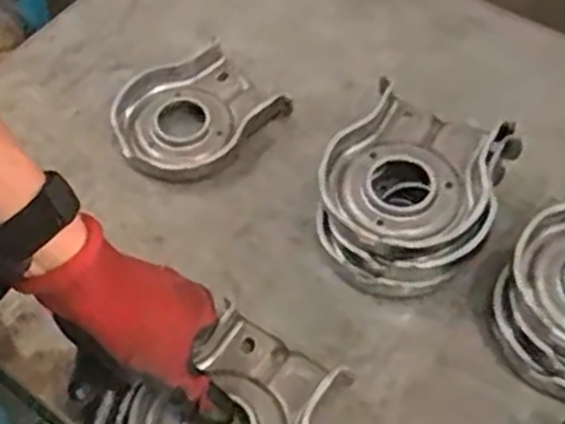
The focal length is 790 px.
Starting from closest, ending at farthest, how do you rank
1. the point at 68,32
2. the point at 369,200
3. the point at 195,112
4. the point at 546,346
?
1. the point at 546,346
2. the point at 369,200
3. the point at 195,112
4. the point at 68,32

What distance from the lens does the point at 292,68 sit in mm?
677

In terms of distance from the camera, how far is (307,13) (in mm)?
720

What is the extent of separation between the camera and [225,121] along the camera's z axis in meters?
0.625

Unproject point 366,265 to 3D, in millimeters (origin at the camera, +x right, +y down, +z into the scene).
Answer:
(52, 35, 534)

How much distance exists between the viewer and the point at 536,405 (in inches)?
20.00

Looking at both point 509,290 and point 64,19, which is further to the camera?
point 64,19

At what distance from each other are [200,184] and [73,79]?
0.514ft

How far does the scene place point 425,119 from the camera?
1.931ft

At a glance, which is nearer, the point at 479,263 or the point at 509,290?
the point at 509,290

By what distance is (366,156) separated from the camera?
0.559 meters

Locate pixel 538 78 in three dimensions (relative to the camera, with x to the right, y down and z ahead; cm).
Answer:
(19.7, -10.5, 67.7)

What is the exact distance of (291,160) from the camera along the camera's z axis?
0.614 meters

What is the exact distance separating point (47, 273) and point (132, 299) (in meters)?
0.046

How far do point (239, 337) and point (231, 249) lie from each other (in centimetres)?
7.9

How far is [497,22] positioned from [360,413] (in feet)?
1.237

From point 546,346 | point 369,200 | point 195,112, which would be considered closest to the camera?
point 546,346

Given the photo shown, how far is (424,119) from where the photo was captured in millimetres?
588

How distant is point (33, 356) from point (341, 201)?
0.230 metres

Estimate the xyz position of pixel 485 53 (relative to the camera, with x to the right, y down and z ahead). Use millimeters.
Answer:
(161, -129, 693)

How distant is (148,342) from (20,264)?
3.08 inches

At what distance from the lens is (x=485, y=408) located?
1.657ft

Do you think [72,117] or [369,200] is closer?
[369,200]
